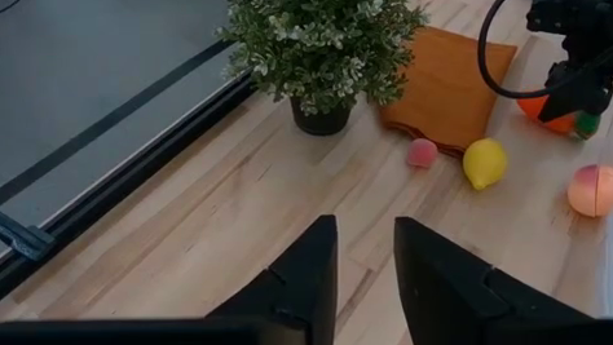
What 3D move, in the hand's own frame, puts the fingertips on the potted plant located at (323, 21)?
Go 1.5 cm to the left, 5.2 cm up and 26.6 cm forward.
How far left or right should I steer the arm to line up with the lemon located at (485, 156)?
Close to 14.8 cm to the right.
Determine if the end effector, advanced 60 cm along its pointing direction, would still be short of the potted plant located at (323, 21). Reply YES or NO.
NO
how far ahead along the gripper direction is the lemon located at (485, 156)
Estimated 30.7 cm.
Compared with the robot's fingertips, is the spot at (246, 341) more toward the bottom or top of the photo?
The spot at (246, 341) is nearer the bottom of the photo than the robot's fingertips.
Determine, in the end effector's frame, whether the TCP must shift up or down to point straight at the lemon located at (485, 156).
For pointing at the lemon located at (485, 156), the required vertical shift in the end effector's frame is down.
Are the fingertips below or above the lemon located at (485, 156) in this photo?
The fingertips appear below the lemon located at (485, 156) in the photo.
